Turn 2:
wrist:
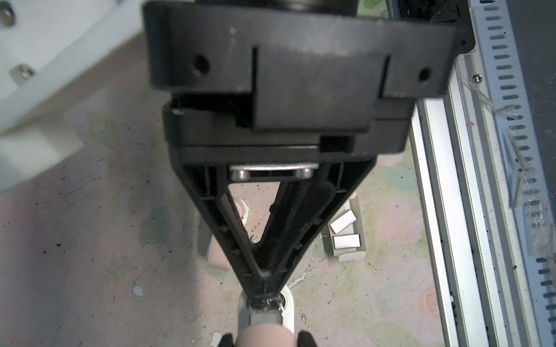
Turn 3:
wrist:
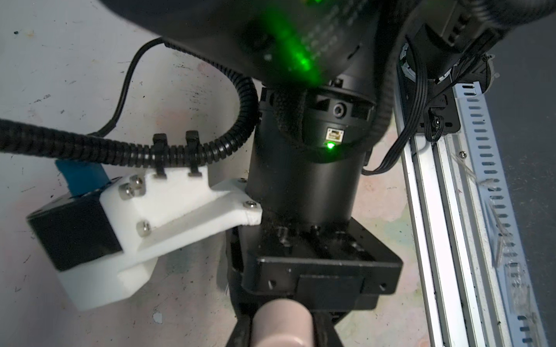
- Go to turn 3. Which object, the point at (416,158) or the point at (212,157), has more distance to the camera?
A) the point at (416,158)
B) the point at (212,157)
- A) the point at (416,158)
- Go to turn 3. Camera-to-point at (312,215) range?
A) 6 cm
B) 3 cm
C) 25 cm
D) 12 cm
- D) 12 cm
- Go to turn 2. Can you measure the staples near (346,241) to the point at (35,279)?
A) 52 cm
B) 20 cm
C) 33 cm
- C) 33 cm
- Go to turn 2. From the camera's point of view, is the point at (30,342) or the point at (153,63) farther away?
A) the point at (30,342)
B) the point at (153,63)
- A) the point at (30,342)
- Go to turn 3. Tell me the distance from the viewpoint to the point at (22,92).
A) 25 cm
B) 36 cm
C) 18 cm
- B) 36 cm
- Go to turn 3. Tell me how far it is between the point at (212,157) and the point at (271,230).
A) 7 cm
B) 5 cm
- B) 5 cm
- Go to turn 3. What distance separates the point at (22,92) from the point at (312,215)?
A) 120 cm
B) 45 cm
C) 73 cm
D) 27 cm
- B) 45 cm
